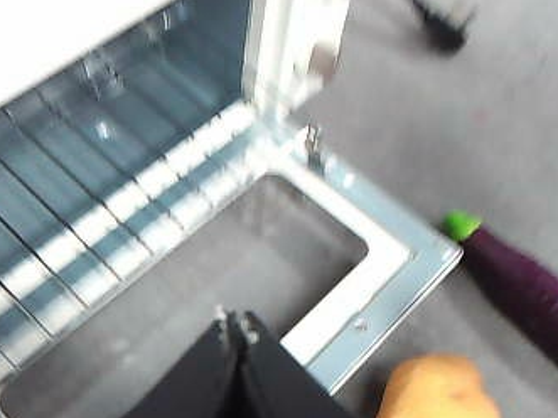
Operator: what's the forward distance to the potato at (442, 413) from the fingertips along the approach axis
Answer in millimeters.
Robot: 225 mm or so.
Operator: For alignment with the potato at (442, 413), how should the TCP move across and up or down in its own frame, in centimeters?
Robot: The gripper should go 10.5 cm right and 18.0 cm down.
